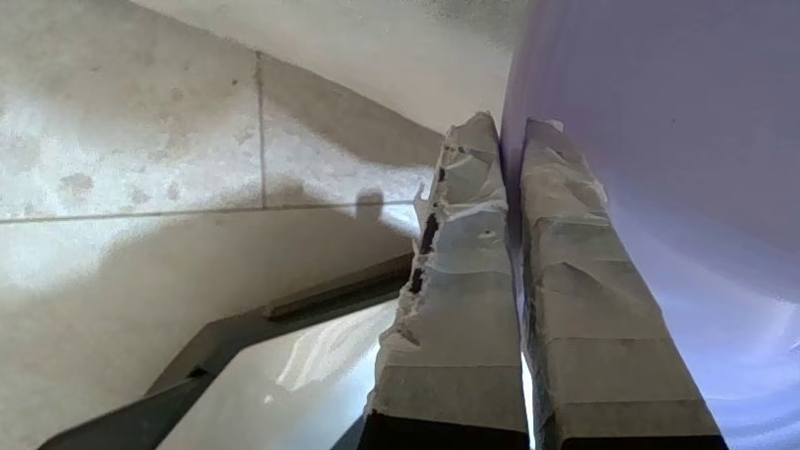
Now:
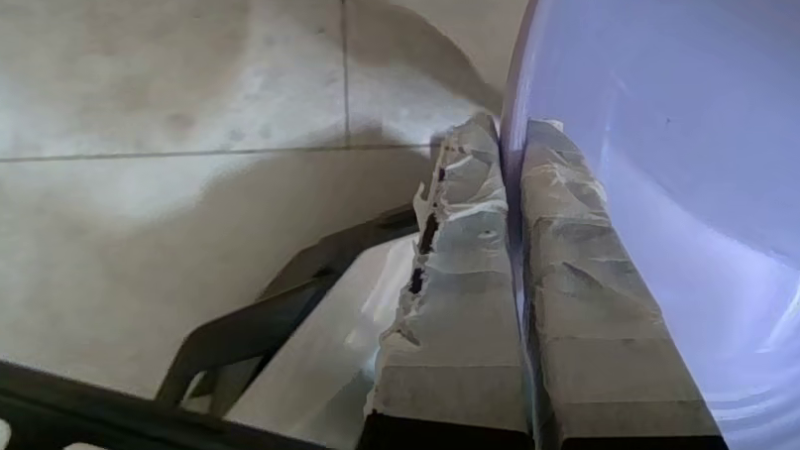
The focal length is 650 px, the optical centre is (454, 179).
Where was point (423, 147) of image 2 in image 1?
[349, 206]
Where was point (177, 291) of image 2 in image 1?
[75, 366]
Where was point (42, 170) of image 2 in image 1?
out of view
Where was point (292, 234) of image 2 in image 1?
[204, 302]
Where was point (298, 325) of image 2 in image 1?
[167, 435]
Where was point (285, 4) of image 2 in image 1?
[193, 55]
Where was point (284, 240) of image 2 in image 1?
[194, 308]
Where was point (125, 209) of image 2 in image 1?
[15, 278]
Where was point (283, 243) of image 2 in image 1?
[193, 312]
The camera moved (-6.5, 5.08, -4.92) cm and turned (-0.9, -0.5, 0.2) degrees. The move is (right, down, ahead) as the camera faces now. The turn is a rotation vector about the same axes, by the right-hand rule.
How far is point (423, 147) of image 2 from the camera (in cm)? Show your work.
Match in image 1: (349, 206)
Lens distortion: small
Without the rotation = (349, 206) rotated by (0.9, 0.5, -0.2) degrees = (355, 196)
Shift in x = 355 - 423 = -68 px
Pixels from centre = 355 - 454 = -99 px
Depth = (focal length × move right - pixels from centre × move ahead) / shift = (650 × (-6.5) - (-99) × (-4.92)) / (-68) = (-4225 - 487.08) / (-68) = -4712.08 / (-68) = 69.3 cm
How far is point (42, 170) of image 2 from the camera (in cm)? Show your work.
Match in image 1: out of view, so can't triangulate
Estimated depth ≈ 59.8 cm
